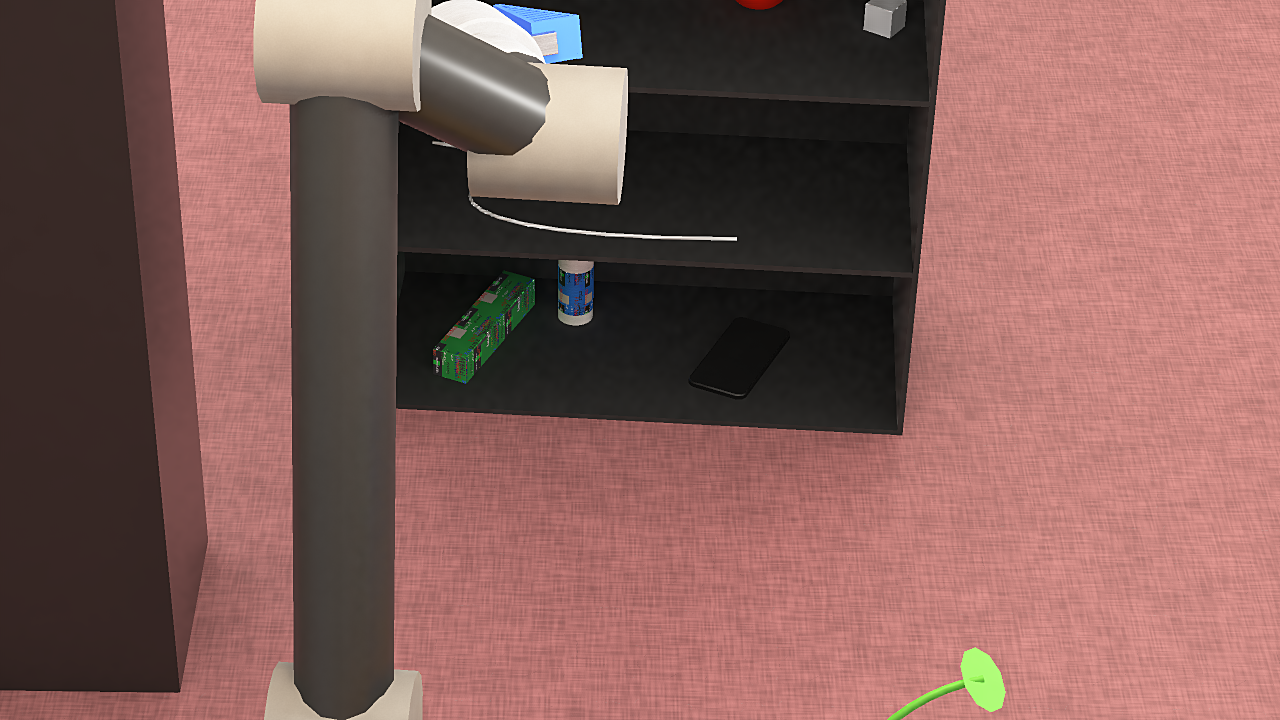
> Could you figure out which of the spot at (206, 34) and the spot at (417, 680) is farther away? Answer in JSON.
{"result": "spot at (206, 34)"}
> which is deeper the spot at (95, 137) or the spot at (713, 600)
Answer in JSON.
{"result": "spot at (713, 600)"}
> In this picture, how far from the camera is the spot at (48, 185)? Measure in feet. Answer in JSON.
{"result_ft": 8.7}
